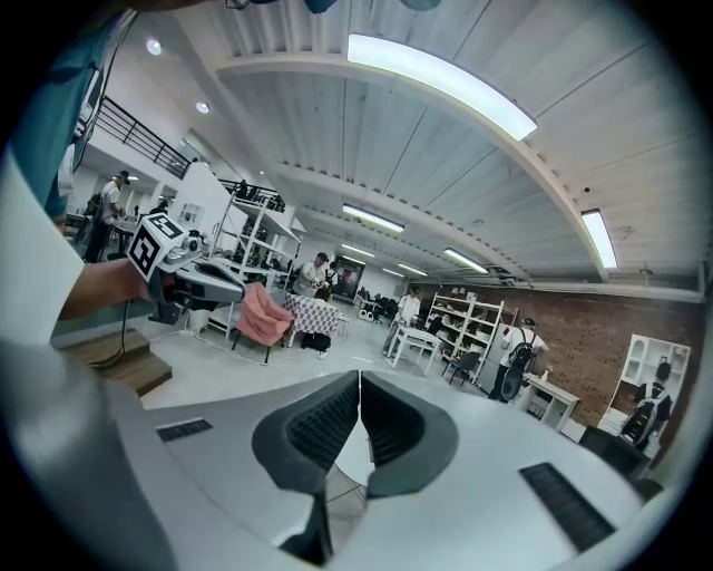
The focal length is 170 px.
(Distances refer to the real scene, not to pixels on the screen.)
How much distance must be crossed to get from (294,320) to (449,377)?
3.846 m

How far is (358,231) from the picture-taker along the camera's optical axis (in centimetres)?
540.4

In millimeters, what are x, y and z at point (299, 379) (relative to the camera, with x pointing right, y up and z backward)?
(-824, -1220, -2036)

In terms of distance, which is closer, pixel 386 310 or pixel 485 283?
pixel 485 283

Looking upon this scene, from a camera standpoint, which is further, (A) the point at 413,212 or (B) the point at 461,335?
(B) the point at 461,335

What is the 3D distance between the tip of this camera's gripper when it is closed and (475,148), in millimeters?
2370

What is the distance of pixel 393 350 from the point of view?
4238 millimetres

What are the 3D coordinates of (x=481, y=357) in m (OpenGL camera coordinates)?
(3.129, -1.778, -3.656)

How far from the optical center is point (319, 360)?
2736mm

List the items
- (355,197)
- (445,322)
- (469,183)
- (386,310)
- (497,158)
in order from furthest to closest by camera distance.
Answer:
(386,310), (445,322), (355,197), (469,183), (497,158)

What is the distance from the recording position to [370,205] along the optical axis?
361.3cm

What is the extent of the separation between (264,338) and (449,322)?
18.637ft

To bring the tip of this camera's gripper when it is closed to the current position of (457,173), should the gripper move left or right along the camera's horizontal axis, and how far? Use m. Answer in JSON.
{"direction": "right", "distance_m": 1.284}

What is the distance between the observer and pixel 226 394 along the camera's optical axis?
126.8 centimetres

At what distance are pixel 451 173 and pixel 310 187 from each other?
3058 mm

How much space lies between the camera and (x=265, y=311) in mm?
2567

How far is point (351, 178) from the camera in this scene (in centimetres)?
283.7

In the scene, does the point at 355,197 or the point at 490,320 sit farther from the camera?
the point at 490,320

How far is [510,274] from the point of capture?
368.1cm

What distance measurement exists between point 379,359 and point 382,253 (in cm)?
404.6

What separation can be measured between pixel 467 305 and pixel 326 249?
18.349ft

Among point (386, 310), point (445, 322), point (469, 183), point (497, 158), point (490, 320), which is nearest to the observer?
point (497, 158)

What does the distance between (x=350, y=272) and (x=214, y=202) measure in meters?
6.621

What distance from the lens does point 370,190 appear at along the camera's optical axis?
9.774 feet

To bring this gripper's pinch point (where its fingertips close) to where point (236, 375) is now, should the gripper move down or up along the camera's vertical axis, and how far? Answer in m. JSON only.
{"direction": "down", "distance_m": 0.966}

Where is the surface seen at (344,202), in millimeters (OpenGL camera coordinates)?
(-386, 2096, -3844)

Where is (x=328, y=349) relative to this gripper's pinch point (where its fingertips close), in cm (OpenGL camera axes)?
(-65.8, -119.3, -320.5)
